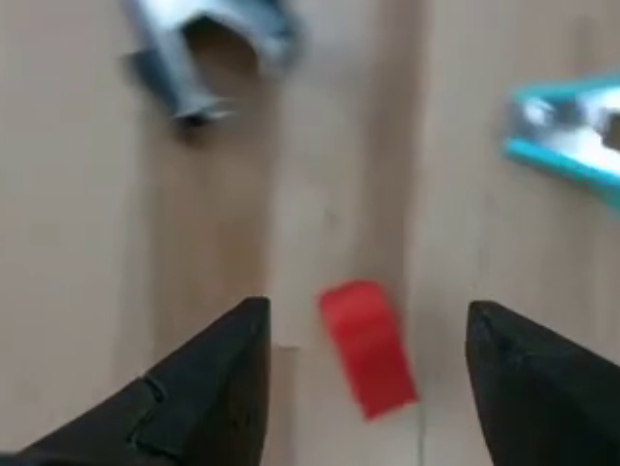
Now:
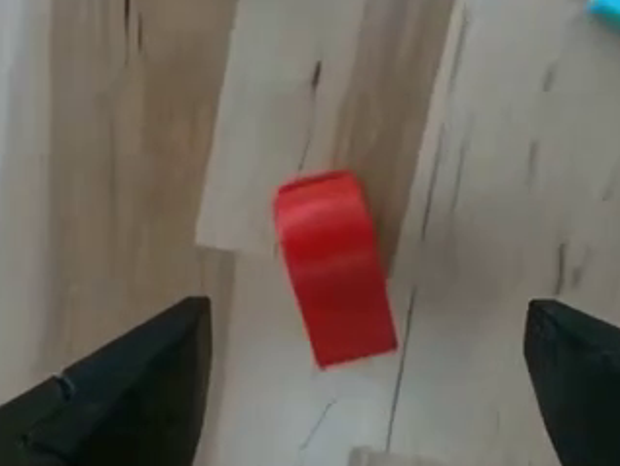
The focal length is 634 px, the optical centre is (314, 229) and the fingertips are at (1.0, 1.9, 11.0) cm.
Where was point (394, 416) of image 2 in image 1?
[423, 455]
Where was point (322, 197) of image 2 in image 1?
[353, 294]
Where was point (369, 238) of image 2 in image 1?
[390, 320]
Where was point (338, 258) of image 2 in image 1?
[371, 336]
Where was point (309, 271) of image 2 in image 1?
[350, 346]
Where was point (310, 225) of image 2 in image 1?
[348, 313]
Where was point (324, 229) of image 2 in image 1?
[360, 318]
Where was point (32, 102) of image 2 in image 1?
[140, 260]
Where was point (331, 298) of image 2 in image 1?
[368, 365]
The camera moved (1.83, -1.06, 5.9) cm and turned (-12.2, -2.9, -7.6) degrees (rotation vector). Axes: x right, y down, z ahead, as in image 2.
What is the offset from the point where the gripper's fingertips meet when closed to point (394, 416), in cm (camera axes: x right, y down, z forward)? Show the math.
Same point in image 1: (423, 455)
Lens distortion: small
Corrected for the turn = (423, 455) rotated by (12.2, 2.9, 7.6) degrees = (429, 327)
Parallax in y = 327 − 416 = -89 px
Pixels from centre = 327 − 229 = 98 px
Depth = (focal length × move down − pixels from centre × move ahead) / parallax = (634 × (-1.06) − 98 × 5.9) / (-89) = (-672.04 − 578.2) / (-89) = -1250.24 / (-89) = 14.0 cm
Right of the camera = (x − centre x) × depth / focal length = (394 − 314) × 14.0 / 634 = 1.8 cm
Down from the camera = (y − centre y) × depth / focal length = (416 − 229) × 14.0 / 634 = 4.1 cm
Offset = (right, down, depth) − fingertips = (1.8, 4.1, 14.0) − (1.0, 1.9, 11.0) = (0.8, 2.2, 3.0) cm
Between the fingers? no
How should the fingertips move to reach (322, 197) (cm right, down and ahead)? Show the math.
Same point in image 1: (353, 294)
Lens distortion: small
Corrected for the turn = (353, 294) rotated by (12.2, 2.9, 7.6) degrees = (385, 166)
Parallax in x = 385 − 322 = 63 px
Pixels from centre = 385 − 314 = 71 px
Depth = (focal length × move right − pixels from centre × move ahead) / parallax = (634 × 1.83 − 71 × 5.9) / 63 = (1160.22 − 418.9) / 63 = 741.32 / 63 = 11.8 cm
Right of the camera = (x − centre x) × depth / focal length = (322 − 314) × 11.8 / 634 = 0.1 cm
Down from the camera = (y − centre y) × depth / focal length = (197 − 229) × 11.8 / 634 = -0.6 cm
Offset = (right, down, depth) − fingertips = (0.1, -0.6, 11.8) − (1.0, 1.9, 11.0) = (-0.9, -2.5, 0.8) cm
Between the fingers? no
